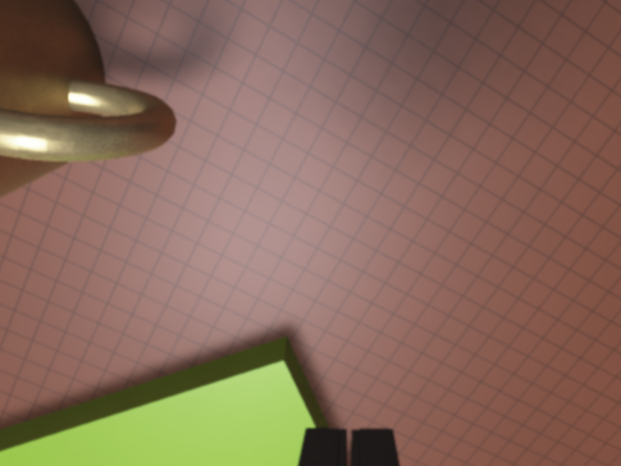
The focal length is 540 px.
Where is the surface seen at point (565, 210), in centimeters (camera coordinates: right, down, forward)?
(10.1, -0.9, 20.7)

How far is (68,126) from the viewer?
0.400ft

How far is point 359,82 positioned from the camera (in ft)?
0.637

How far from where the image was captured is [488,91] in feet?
0.634

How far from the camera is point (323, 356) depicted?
0.234 metres

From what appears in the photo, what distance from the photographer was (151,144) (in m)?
0.140

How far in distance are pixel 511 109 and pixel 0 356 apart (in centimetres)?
23.2

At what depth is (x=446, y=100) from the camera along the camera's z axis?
0.195 metres

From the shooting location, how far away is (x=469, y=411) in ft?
0.795

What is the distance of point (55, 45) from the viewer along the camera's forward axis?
16.5cm

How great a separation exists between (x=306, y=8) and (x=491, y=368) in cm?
16.5

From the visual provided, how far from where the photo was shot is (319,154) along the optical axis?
0.668 feet

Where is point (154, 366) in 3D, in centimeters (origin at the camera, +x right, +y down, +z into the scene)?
(-6.8, 5.8, 23.9)

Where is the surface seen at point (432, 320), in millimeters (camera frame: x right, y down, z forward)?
(52, 37, 226)
